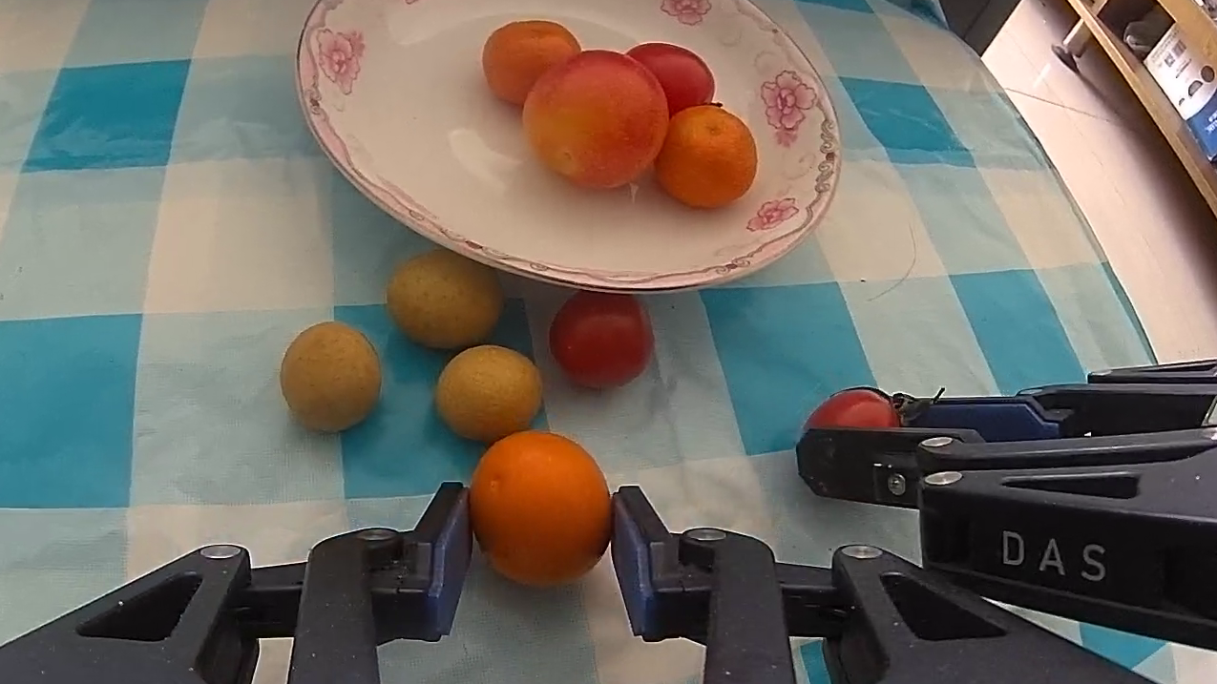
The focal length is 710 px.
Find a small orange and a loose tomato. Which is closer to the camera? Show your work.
Small orange: at (539, 506), depth ≈ 13.9 cm
Loose tomato: at (601, 339), depth ≈ 18.4 cm
Depths: 13.9 < 18.4
Closer to the camera: small orange
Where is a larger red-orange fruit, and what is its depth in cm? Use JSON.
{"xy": [597, 117], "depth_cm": 20.1}
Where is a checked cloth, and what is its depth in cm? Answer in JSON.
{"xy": [72, 227], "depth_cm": 18.6}
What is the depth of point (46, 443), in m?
0.154
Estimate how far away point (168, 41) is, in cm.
23.3
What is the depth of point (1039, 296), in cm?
25.2
